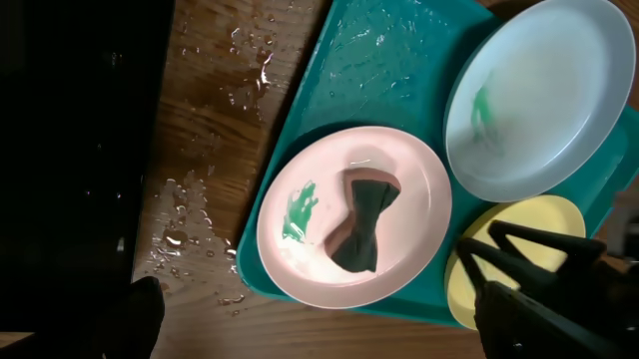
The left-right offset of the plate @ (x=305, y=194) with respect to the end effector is 0.6 inches to the left.
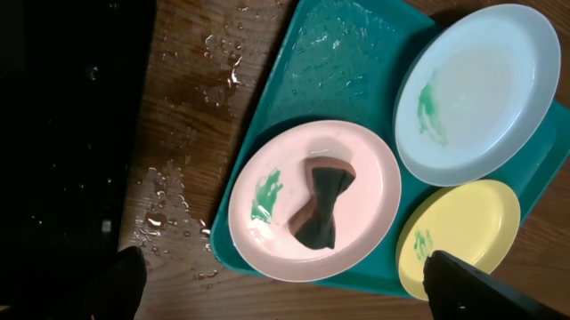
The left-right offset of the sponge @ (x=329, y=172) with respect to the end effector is 1.6 inches to the right.
